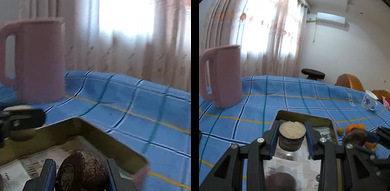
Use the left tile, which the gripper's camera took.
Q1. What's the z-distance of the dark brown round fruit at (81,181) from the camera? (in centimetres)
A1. Seen from the camera, the dark brown round fruit at (81,181) lies at a depth of 9.3 cm.

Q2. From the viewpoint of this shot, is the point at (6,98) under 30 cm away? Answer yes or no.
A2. no

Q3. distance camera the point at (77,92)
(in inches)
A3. The point at (77,92) sits 20.0 in from the camera.

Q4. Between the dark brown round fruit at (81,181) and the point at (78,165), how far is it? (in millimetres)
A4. From the point at (78,165) to the dark brown round fruit at (81,181) it is 10 mm.

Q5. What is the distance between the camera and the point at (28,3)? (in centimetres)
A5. From the viewpoint of this photo, the point at (28,3) is 85.0 cm away.

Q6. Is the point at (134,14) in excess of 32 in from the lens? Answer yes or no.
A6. yes

